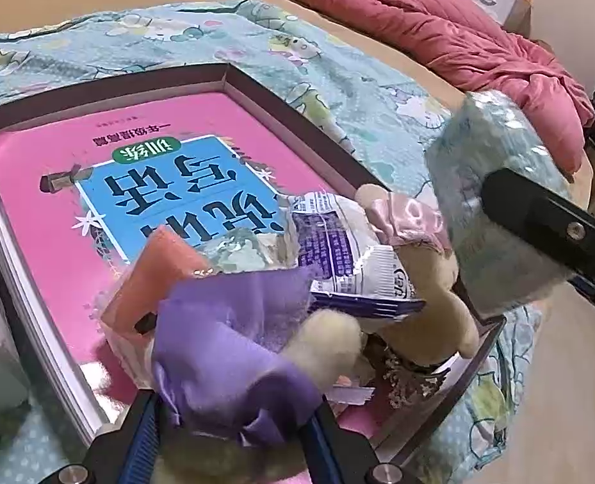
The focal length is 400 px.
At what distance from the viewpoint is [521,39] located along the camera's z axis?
962mm

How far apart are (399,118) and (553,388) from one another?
950 mm

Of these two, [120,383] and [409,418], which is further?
[409,418]

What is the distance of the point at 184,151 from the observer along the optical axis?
0.26 meters

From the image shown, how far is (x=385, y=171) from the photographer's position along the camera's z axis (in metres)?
0.33

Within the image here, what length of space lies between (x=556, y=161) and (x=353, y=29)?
1.443ft

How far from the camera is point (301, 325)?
4.06 inches

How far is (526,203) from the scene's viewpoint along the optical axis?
11.5 cm

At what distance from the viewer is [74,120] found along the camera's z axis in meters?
0.25

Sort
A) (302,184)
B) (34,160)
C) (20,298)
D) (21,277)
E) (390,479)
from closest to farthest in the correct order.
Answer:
(390,479), (20,298), (21,277), (34,160), (302,184)

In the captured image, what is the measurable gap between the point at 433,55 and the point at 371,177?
51.2cm

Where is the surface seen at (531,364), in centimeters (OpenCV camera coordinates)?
(18.0, 8.2, 24.9)

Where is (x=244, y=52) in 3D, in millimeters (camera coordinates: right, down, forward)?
(-54, -224, 423)

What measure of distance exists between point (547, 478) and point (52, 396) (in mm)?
1043

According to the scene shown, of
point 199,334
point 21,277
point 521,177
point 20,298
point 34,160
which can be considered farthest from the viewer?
point 34,160

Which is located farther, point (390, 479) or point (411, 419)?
point (411, 419)

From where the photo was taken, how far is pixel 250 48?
43.5cm

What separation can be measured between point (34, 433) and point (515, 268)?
0.20m

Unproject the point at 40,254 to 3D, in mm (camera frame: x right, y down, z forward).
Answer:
(-131, 3, 172)

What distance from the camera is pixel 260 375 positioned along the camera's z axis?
9.0 cm

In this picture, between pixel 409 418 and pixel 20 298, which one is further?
pixel 409 418

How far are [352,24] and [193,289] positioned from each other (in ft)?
2.39

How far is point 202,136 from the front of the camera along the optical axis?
0.28m
